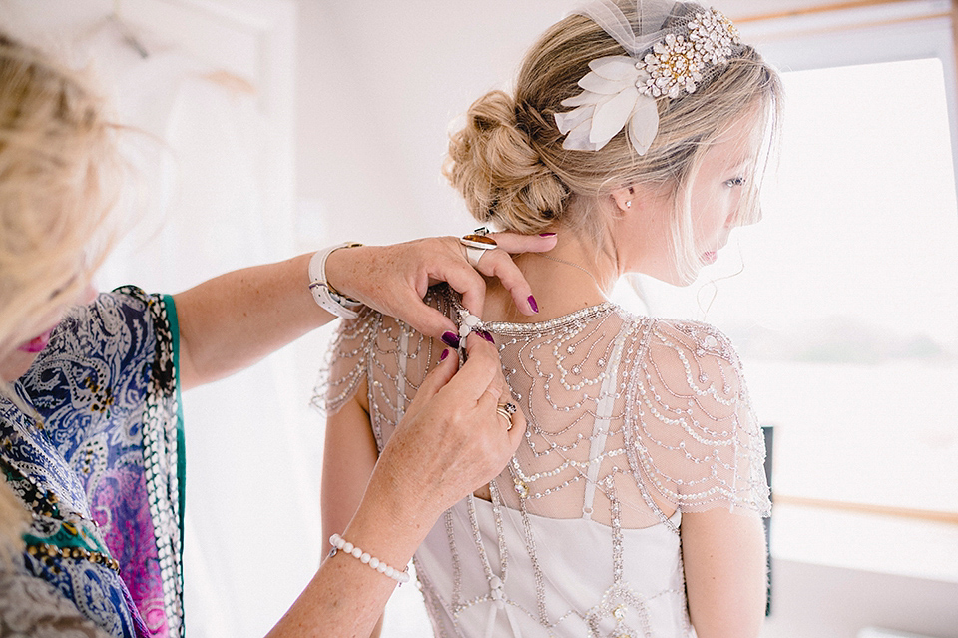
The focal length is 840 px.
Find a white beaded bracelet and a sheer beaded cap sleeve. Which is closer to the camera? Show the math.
White beaded bracelet: at (366, 559), depth ≈ 61.7 cm
Sheer beaded cap sleeve: at (697, 420), depth ≈ 68.4 cm
Compare the depths: 61.7 < 68.4
Closer: white beaded bracelet
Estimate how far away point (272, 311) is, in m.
0.84
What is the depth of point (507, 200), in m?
0.80
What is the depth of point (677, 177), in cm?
78.0
